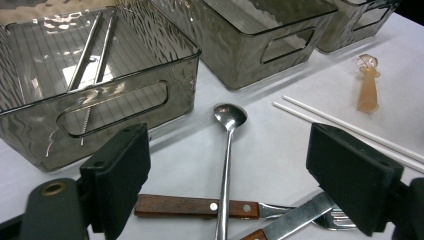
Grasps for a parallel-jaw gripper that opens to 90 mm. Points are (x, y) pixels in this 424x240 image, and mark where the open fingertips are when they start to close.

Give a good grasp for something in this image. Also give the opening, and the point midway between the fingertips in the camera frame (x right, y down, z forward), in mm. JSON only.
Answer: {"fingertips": [[352, 78], [381, 88]], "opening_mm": 40, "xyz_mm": [214, -51, 298]}

